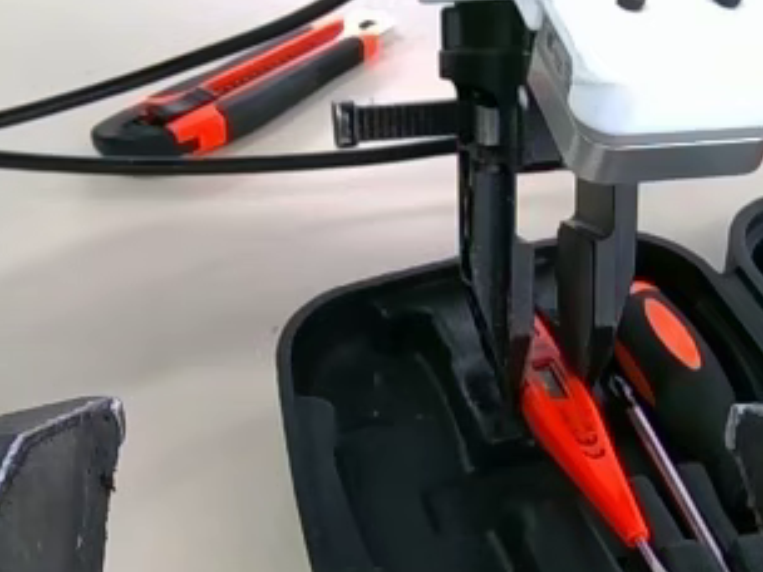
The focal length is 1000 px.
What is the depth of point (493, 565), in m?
0.26
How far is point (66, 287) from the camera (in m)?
0.35
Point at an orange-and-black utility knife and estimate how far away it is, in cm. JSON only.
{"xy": [199, 116], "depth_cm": 39.6}
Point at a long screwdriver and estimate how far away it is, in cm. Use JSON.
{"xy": [565, 425], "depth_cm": 26.6}
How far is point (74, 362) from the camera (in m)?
0.33
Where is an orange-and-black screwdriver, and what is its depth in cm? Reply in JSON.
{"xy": [666, 362], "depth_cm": 28.5}
